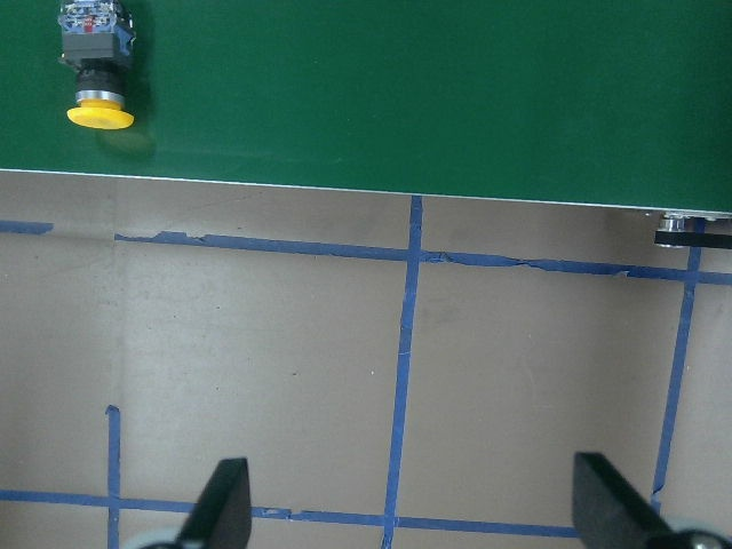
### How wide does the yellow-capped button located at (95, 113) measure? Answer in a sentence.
A grasp on the yellow-capped button located at (95, 113) requires a jaw opening of about 0.7 in.

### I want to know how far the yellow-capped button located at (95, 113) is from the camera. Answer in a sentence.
The yellow-capped button located at (95, 113) sits 13.4 in from the camera.

